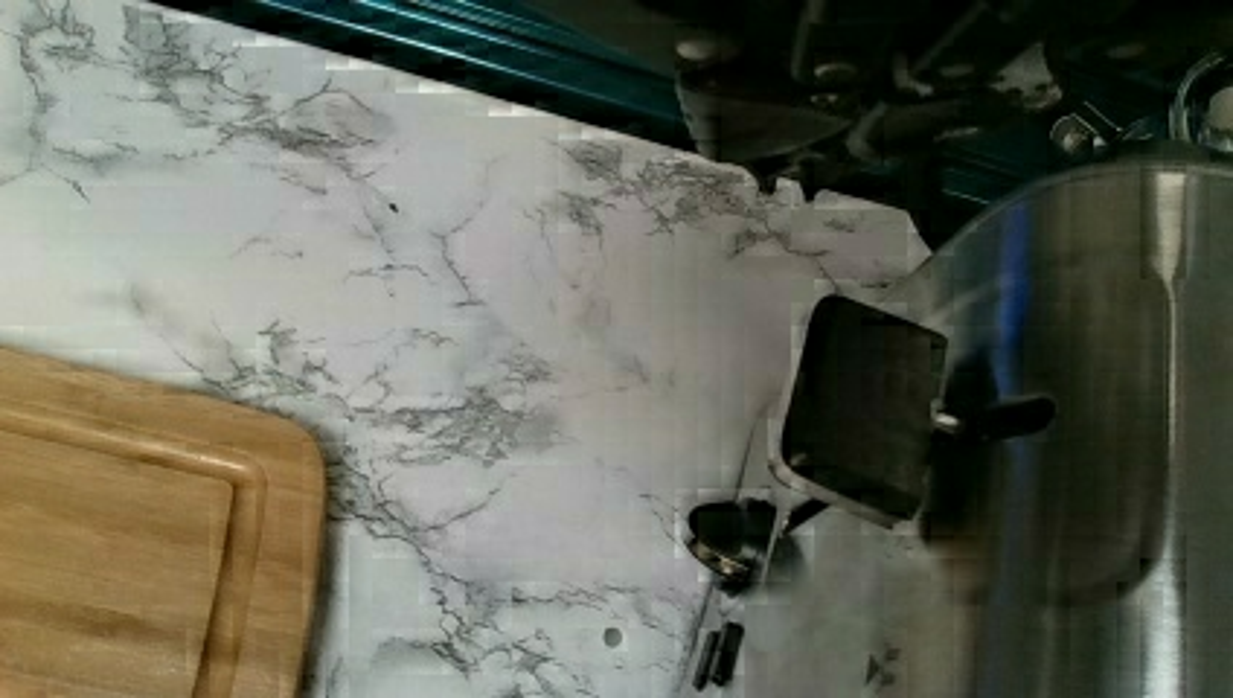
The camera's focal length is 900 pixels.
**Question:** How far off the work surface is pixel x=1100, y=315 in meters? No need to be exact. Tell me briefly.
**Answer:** Relative to the work surface, the height of pixel x=1100, y=315 is 0.17 m.

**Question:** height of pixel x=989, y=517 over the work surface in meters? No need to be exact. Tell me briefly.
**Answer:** Pixel x=989, y=517 is 0.16 m above the work surface.

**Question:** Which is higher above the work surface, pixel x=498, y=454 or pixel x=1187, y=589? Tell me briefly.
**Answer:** The one that's higher is pixel x=1187, y=589.

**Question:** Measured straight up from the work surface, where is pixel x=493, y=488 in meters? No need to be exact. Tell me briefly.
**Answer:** Relative to the work surface, the height of pixel x=493, y=488 is 0.00 m.

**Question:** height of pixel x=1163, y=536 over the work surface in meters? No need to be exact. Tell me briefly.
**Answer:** Measured up from the work surface, pixel x=1163, y=536 is at 0.18 m.

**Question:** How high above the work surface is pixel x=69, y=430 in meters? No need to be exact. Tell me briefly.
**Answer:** Pixel x=69, y=430 is 0.02 m above the work surface.

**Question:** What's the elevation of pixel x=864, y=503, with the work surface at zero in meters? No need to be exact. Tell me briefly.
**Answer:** Relative to the work surface, the height of pixel x=864, y=503 is 0.15 m.

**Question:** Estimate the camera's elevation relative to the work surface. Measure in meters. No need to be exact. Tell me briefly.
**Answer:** The lens's height over the work surface is 0.29 m.

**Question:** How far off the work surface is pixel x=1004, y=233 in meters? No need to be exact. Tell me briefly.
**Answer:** Measured up from the work surface, pixel x=1004, y=233 is at 0.16 m.

